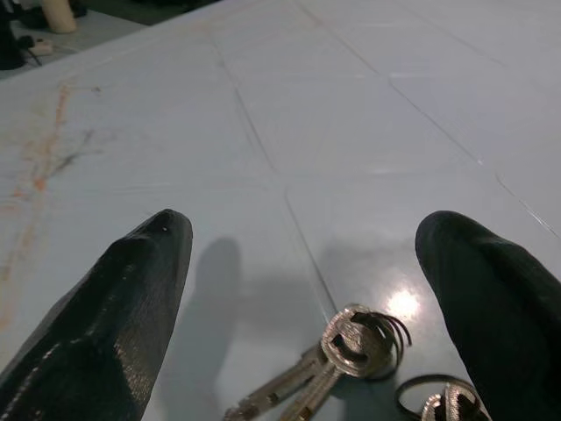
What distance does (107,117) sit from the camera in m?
0.208

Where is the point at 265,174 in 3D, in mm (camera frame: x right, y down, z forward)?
(-7, -15, 177)

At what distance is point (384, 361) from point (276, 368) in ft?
0.110

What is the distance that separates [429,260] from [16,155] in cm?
19.6

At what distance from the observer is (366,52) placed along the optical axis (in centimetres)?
30.0

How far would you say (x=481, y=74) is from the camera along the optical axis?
0.904ft

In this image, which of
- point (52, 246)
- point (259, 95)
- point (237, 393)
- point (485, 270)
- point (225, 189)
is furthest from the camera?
point (259, 95)

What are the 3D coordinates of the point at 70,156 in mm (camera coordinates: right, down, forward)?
(-106, -24, 181)

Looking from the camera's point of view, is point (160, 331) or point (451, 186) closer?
point (160, 331)

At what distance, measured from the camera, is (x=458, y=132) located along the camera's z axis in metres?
0.212

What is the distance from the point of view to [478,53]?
311 millimetres

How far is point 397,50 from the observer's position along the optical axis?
0.305 metres

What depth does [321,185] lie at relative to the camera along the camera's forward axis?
172 millimetres

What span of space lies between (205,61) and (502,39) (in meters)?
0.286

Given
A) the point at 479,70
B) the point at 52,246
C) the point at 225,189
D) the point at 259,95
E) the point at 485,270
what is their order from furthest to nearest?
the point at 479,70, the point at 259,95, the point at 225,189, the point at 52,246, the point at 485,270

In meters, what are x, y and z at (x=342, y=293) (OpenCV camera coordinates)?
(0.023, 0.032, 0.128)

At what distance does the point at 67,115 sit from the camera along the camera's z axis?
0.207 metres

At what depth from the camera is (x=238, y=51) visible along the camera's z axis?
287 mm

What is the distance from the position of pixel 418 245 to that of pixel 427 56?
0.819 feet

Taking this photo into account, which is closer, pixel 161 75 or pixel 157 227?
pixel 157 227

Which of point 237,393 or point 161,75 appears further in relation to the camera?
point 161,75

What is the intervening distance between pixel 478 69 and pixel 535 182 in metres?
0.144

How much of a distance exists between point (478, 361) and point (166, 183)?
5.54 inches
